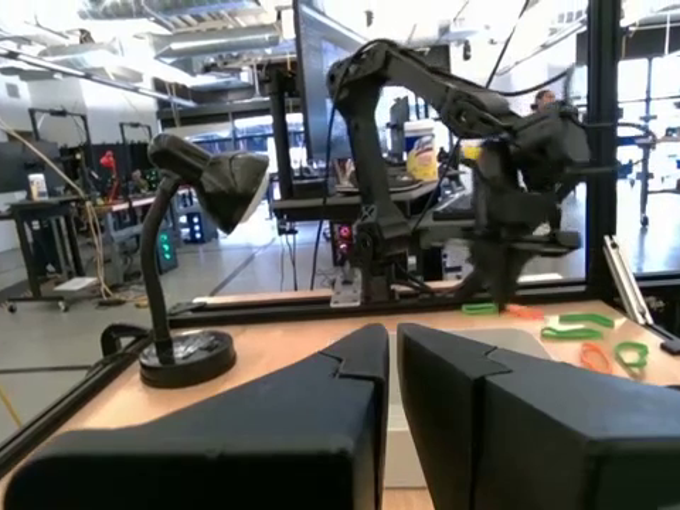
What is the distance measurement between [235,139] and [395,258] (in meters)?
4.374

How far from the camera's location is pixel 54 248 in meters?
4.161

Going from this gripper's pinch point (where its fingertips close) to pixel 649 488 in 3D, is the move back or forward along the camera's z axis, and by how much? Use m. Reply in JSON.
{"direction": "back", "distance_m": 0.074}

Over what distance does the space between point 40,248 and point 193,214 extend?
1.515 meters

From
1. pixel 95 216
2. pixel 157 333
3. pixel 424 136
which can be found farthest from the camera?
pixel 95 216

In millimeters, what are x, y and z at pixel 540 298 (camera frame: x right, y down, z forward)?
(332, 72, 755)

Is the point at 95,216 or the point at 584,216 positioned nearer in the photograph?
the point at 584,216

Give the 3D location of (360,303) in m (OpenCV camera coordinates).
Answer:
(0.035, 0.083, 0.780)

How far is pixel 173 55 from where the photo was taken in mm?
4891

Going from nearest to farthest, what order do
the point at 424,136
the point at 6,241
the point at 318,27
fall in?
1. the point at 318,27
2. the point at 424,136
3. the point at 6,241

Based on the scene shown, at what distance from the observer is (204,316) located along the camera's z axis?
798mm

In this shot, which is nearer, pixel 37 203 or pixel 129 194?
pixel 37 203

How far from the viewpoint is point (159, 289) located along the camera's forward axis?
2.054 feet

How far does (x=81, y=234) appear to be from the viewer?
432.8cm

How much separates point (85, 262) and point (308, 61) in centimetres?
392.1

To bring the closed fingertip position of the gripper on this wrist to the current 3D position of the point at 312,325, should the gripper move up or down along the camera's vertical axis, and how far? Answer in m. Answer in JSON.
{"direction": "down", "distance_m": 0.095}

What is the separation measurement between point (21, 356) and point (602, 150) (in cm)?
350.5

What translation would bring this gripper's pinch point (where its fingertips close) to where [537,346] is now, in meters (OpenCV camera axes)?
(0.180, 0.068, 0.330)

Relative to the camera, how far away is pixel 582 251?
2.444 feet

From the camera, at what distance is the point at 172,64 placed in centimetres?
494.8

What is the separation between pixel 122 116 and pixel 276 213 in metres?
4.477

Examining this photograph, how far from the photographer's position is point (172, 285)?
12.584ft

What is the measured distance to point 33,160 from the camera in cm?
393.3

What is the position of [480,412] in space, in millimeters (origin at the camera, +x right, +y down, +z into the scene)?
(19, 21, 62)

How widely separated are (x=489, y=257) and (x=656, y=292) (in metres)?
0.399

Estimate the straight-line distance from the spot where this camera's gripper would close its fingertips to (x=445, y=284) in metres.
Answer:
0.783

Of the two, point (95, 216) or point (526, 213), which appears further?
point (95, 216)
